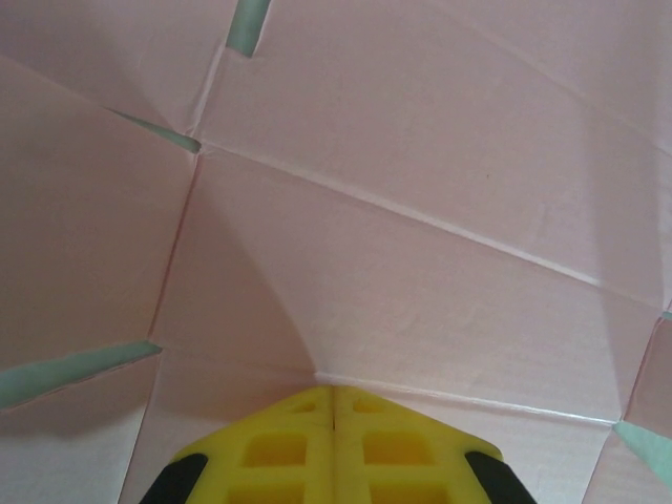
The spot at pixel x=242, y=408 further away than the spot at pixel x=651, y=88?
Nope

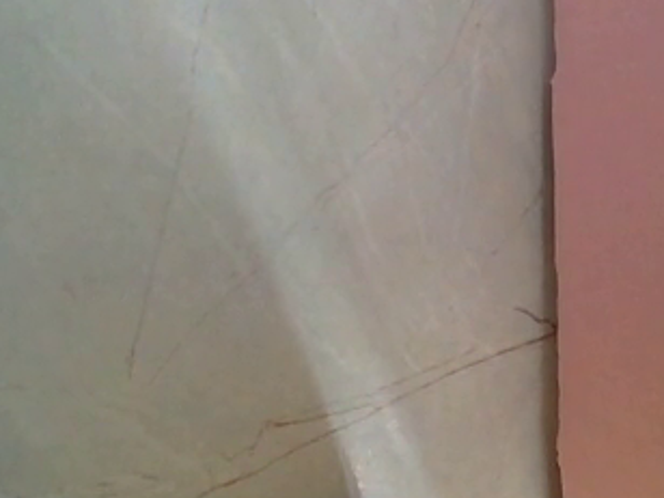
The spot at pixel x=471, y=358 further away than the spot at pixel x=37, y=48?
Yep

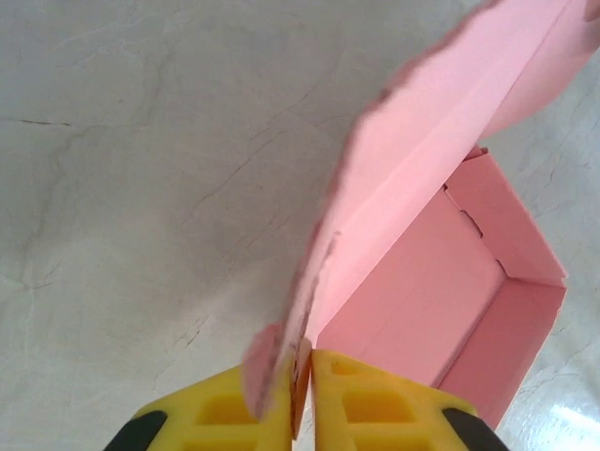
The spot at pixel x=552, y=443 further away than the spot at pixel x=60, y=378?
Yep

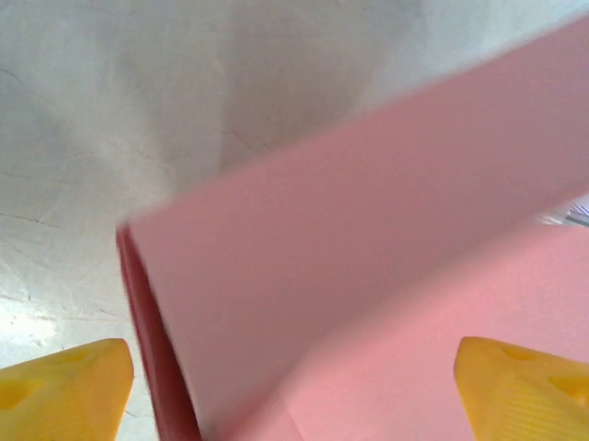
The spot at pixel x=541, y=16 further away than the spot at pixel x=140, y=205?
Yep

